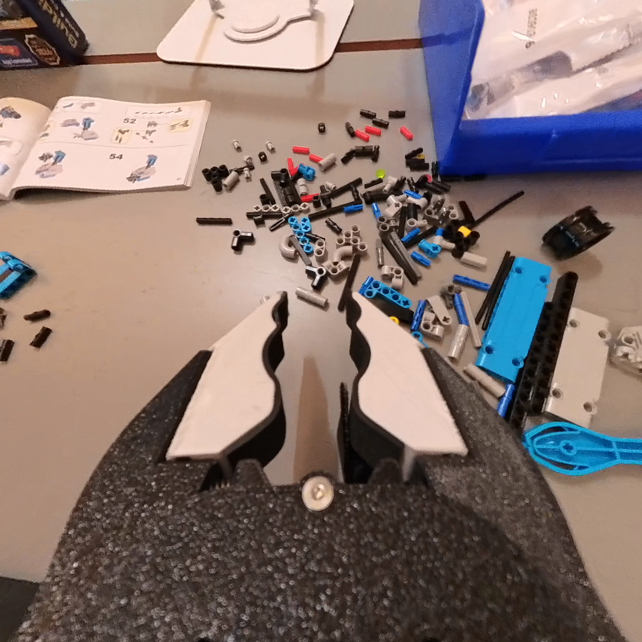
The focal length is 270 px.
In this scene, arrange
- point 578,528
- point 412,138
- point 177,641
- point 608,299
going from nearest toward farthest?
point 177,641 → point 578,528 → point 608,299 → point 412,138

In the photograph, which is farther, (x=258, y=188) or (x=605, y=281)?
(x=258, y=188)

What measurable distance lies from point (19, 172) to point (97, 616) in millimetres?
408

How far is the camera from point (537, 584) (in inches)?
1.61

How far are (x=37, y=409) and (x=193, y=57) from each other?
0.408 metres

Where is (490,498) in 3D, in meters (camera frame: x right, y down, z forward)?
(0.034, 0.036, 0.054)

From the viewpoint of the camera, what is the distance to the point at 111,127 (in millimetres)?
283

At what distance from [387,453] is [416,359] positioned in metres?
0.033

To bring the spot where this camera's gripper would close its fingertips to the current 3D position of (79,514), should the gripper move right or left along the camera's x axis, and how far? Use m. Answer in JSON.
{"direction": "left", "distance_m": 0.046}

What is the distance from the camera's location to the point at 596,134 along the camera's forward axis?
0.175m

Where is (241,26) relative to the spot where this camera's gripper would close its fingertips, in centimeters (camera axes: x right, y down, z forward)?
(-9.7, -34.5, 17.8)

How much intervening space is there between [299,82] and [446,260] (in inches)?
10.53

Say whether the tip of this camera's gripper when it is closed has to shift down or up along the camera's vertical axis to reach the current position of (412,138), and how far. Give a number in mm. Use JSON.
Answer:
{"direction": "up", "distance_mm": 155}

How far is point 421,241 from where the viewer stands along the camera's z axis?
20.4 cm

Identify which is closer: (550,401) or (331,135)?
(550,401)

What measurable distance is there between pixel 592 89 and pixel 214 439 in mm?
294

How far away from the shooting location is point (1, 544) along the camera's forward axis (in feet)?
0.516

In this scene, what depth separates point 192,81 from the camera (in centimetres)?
31.6

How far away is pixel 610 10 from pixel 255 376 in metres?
0.294

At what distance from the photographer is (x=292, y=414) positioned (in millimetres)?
172

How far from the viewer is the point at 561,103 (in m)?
0.184

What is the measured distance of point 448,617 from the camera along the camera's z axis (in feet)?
0.125

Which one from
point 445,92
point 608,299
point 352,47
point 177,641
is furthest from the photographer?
point 352,47

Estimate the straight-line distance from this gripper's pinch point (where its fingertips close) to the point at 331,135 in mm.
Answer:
200

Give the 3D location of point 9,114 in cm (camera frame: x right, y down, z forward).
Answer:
(-33.0, -21.9, 28.5)

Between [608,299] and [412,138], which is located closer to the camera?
[608,299]

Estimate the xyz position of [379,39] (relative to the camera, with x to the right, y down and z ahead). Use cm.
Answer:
(6.9, -33.1, 31.7)
